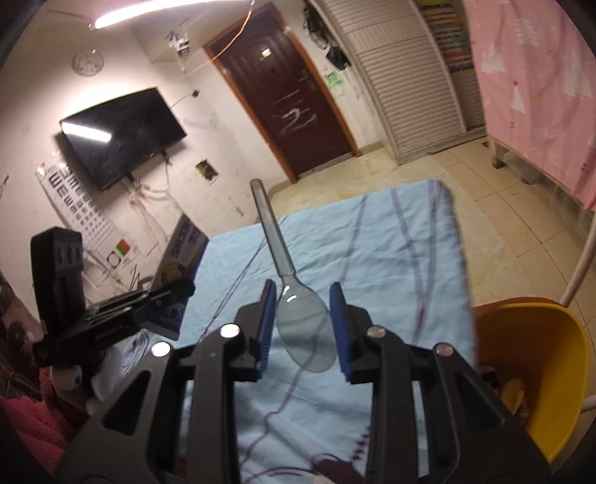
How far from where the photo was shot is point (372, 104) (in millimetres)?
1598

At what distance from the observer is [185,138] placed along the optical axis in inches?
65.83

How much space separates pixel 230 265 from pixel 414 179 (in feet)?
5.398

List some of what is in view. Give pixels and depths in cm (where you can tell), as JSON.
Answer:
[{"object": "yellow bin", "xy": [539, 368]}, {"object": "clear plastic spoon", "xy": [304, 328]}, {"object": "TV", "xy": [119, 134], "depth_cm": 98.8}]

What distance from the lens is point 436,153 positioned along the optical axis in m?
1.688

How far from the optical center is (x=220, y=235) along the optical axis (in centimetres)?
50.0

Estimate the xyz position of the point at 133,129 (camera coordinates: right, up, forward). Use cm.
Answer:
(-112.1, 69.8, 109.7)

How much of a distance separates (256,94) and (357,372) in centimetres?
268.5

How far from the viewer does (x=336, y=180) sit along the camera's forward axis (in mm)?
2235

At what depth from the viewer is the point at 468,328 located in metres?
0.126

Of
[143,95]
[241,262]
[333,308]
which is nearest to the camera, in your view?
[333,308]

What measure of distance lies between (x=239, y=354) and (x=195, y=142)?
213.6 centimetres

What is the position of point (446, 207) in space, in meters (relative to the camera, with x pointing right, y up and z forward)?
(0.165, 0.031, 0.223)

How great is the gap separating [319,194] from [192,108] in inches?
61.69

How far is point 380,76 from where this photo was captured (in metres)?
1.408

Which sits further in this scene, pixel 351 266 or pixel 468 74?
pixel 468 74

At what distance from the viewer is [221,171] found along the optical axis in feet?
6.721

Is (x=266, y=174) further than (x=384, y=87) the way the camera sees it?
Yes
